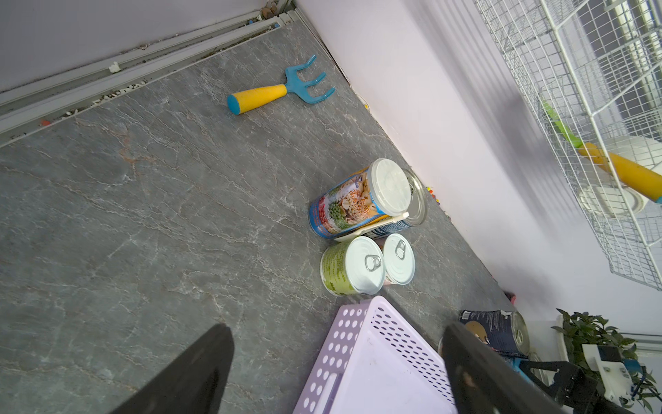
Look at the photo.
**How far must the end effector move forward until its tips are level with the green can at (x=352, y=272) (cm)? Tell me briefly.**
17.4 centimetres along the approach axis.

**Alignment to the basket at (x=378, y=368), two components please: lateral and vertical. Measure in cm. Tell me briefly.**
6.7 centimetres right and 28.0 centimetres down, then it's aligned.

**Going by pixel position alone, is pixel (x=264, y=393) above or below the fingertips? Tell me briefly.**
Pixel (x=264, y=393) appears below the fingertips in the image.

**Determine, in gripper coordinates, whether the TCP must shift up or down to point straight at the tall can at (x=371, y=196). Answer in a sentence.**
In the tool frame, pointing straight at the tall can at (x=371, y=196) requires the gripper to move down.

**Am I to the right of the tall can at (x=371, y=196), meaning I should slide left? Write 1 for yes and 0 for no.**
0

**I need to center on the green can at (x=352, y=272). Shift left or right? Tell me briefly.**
right

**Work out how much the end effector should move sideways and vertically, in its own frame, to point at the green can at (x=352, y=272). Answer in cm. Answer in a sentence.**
The alignment correction needed for the green can at (x=352, y=272) in the gripper's frame is 2.6 centimetres right and 12.7 centimetres down.

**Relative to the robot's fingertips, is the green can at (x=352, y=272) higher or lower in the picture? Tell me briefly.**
In the picture, the green can at (x=352, y=272) appears higher than the robot's fingertips.

